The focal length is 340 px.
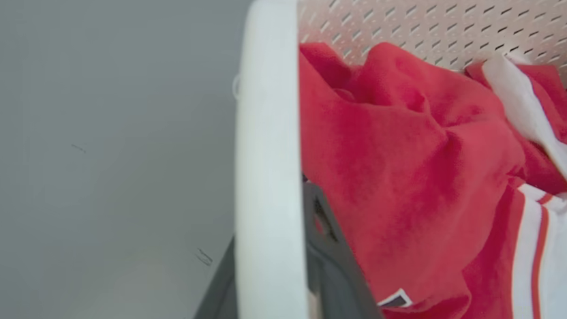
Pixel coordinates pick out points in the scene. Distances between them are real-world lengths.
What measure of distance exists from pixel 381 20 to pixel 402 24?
1.2cm

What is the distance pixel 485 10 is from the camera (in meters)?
0.168

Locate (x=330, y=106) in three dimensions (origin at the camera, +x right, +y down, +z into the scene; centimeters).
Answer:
(1.7, -1.9, 12.0)

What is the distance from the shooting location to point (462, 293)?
13.2cm

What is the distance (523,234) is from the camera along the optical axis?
13.3 centimetres

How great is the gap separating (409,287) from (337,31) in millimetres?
113

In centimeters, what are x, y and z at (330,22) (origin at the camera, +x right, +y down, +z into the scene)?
(2.1, -6.0, 15.1)

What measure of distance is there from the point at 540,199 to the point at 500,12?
0.313 feet

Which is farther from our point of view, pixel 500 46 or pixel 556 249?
pixel 500 46

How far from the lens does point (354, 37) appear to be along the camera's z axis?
16.3cm

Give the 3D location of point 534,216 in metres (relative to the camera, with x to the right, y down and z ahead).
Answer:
(0.101, 0.023, 0.132)

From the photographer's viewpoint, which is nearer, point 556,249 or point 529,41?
point 556,249

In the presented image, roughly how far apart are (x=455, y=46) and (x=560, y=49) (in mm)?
63

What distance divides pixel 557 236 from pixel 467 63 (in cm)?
10.9

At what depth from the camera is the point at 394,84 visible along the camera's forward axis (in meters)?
0.131

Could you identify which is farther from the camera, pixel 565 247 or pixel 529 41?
pixel 529 41

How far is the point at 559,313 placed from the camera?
14.5 cm

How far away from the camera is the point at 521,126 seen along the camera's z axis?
16.7 centimetres

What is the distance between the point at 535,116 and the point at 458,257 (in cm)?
9.2

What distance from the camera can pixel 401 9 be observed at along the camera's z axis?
6.17 inches

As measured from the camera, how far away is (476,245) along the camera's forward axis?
0.413 ft
